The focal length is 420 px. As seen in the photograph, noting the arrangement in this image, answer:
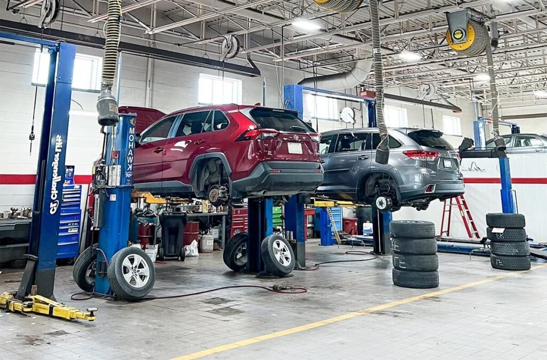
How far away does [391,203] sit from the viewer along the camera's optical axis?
22.4 feet

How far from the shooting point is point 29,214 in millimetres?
8656

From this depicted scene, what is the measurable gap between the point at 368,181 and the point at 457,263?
9.28 feet

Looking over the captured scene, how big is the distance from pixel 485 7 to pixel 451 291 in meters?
8.52

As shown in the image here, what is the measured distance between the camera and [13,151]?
9266 millimetres

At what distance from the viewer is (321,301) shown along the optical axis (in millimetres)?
5094

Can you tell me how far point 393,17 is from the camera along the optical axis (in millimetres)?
10484

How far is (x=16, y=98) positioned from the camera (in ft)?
30.8

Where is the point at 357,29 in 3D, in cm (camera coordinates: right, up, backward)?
(224, 401, -1119)

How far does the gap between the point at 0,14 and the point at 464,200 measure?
12.5 m

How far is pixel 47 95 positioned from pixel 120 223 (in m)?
1.73

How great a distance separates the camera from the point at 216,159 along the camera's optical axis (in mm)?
5555

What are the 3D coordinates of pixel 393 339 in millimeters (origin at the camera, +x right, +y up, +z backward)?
(1011, -1341, -3520)

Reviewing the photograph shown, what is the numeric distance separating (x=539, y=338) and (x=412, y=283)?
2.36m

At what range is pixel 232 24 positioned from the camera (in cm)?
1300

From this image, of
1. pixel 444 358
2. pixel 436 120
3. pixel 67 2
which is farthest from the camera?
pixel 436 120

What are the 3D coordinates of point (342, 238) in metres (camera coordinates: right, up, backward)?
(2.05, -1.74, -12.51)

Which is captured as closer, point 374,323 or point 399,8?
point 374,323

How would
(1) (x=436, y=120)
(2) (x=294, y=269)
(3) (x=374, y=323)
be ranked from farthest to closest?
(1) (x=436, y=120) > (2) (x=294, y=269) > (3) (x=374, y=323)

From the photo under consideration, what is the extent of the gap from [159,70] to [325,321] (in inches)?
377

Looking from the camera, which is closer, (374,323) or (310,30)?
(374,323)

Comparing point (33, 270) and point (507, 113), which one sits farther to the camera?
point (507, 113)

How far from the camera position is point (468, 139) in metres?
9.77
